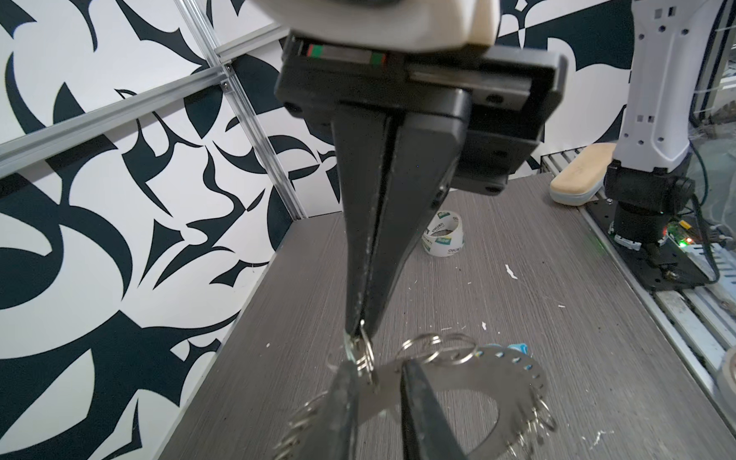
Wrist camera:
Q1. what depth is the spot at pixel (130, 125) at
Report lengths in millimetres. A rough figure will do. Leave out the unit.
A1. 502

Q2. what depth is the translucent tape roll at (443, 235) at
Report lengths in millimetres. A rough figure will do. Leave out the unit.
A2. 586

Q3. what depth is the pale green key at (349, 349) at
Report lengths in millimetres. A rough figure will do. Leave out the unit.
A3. 107

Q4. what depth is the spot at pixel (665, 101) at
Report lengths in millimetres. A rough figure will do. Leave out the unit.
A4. 303

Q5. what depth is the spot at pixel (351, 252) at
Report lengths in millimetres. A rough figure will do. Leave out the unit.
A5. 103

